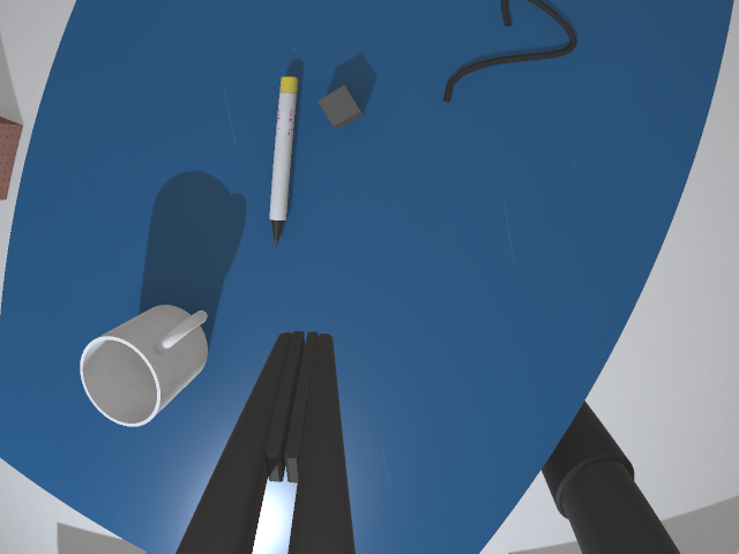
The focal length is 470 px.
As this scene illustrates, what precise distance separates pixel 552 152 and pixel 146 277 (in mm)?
388

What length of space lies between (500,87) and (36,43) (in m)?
1.672

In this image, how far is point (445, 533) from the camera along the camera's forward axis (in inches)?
17.71

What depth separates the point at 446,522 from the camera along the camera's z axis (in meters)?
0.446

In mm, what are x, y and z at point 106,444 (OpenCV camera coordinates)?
(-305, 198, 461)

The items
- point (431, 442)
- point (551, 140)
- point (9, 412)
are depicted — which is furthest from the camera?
point (9, 412)

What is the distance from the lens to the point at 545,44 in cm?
34.7

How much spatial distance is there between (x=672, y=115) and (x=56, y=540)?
2669mm

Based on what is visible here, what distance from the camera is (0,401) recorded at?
1.536 feet

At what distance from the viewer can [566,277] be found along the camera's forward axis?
38.7 cm

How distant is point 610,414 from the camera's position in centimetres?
132.7

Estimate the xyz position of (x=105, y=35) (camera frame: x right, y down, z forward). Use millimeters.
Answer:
(-258, -242, 368)

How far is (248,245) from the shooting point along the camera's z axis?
1.314 ft

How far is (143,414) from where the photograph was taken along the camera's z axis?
0.353 metres

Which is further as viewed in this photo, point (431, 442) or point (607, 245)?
point (431, 442)

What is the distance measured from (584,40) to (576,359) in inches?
11.29

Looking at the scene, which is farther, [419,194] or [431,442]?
[431,442]
